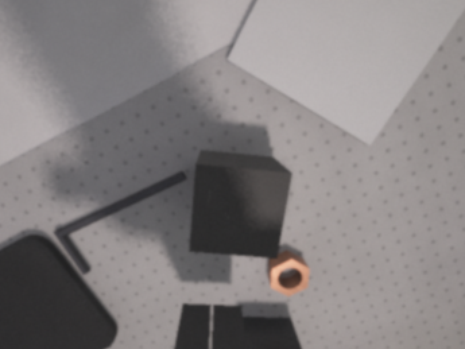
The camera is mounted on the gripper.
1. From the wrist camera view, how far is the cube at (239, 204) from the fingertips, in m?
0.062 m
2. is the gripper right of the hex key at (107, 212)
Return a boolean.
true
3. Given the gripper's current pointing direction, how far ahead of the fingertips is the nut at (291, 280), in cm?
2.2 cm
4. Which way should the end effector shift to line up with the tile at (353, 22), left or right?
right
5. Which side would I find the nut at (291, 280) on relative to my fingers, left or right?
right
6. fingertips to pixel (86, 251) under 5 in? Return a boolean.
true
